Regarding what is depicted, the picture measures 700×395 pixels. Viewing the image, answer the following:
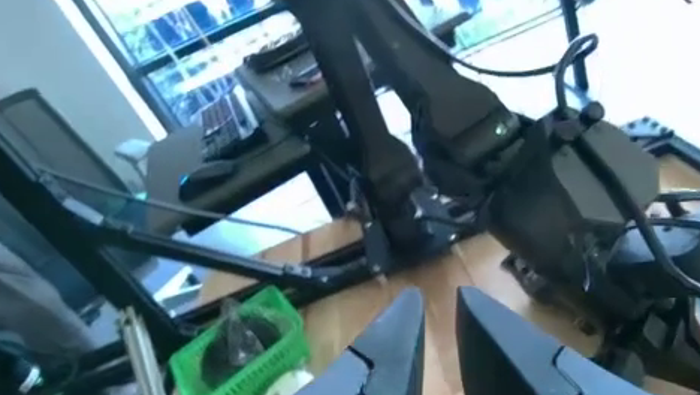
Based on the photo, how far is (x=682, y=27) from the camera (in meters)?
2.778

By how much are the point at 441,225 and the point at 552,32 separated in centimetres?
327.4

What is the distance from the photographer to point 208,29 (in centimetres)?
351.4

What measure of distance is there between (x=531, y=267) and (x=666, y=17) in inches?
136.45

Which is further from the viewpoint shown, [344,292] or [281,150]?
[281,150]

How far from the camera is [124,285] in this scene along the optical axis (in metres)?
0.638

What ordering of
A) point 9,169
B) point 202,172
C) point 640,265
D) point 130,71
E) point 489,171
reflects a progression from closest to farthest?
point 640,265
point 489,171
point 9,169
point 202,172
point 130,71

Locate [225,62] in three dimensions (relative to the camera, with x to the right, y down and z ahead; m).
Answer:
(-0.884, -0.969, 3.637)

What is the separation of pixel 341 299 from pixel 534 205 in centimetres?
40.1

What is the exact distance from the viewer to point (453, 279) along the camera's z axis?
0.597 meters

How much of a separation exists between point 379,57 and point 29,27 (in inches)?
131.71

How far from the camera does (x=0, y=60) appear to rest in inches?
120.64

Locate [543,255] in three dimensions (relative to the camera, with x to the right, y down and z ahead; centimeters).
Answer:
(13.6, 4.0, 32.8)

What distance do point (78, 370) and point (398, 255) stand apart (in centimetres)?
52.1

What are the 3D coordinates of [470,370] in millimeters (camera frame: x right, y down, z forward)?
(23, 33, 89)

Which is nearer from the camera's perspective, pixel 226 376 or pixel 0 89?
pixel 226 376

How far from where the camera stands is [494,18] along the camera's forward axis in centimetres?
350.4

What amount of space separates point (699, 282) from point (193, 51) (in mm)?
3712

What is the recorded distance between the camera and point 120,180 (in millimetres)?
2180

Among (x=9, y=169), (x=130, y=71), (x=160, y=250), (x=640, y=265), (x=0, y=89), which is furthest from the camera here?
(x=130, y=71)

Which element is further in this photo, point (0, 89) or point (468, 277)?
point (0, 89)

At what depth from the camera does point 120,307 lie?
652 mm

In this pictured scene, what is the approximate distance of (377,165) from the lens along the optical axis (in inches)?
22.69
